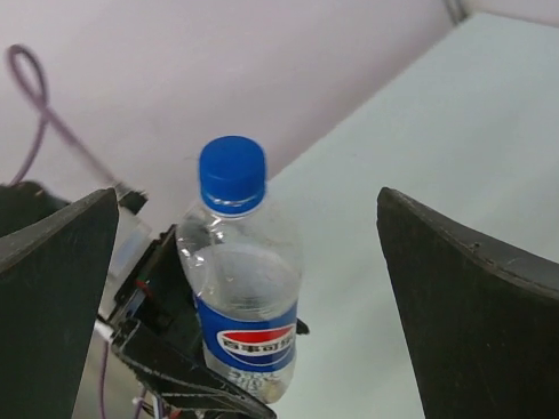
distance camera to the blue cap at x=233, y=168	19.1 centimeters
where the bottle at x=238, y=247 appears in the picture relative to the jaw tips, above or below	below
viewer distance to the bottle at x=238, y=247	21.7 centimeters
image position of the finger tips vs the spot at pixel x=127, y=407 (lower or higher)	higher
